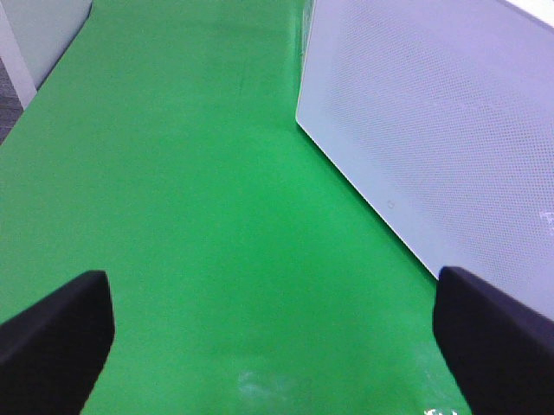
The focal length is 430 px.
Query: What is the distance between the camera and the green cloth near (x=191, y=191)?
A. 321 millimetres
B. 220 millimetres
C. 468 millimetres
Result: C
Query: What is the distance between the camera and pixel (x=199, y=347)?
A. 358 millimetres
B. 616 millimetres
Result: A
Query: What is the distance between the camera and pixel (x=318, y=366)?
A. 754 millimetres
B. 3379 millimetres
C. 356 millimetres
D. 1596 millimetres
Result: C
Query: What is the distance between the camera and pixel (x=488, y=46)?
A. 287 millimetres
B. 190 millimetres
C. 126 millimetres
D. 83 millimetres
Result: A
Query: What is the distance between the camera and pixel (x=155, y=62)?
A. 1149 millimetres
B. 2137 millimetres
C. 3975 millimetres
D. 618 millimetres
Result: D
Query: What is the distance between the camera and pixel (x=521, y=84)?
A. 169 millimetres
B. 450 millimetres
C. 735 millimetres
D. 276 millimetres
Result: D
